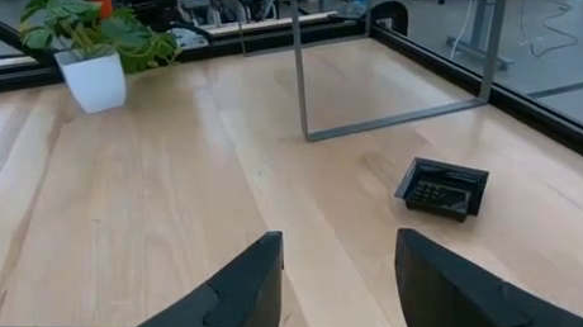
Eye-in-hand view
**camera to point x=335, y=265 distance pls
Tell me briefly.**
From the viewpoint of this photo, point x=335, y=265 is 28.6 centimetres away.

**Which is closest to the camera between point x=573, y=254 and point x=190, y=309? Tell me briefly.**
From the camera's viewpoint, the closer of point x=573, y=254 and point x=190, y=309 is point x=190, y=309.

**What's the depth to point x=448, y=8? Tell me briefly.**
The distance between the lens and point x=448, y=8 is 398.6 centimetres.

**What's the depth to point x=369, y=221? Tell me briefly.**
Measured from the camera, point x=369, y=221 is 32.3 centimetres away.

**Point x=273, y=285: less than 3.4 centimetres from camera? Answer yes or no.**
no

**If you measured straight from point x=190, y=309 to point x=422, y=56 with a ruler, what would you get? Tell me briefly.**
The real-world distance between point x=190, y=309 and point x=422, y=56 is approximately 60.5 centimetres.

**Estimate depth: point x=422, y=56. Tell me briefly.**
From where the picture was taken, point x=422, y=56 is about 60.2 centimetres away.

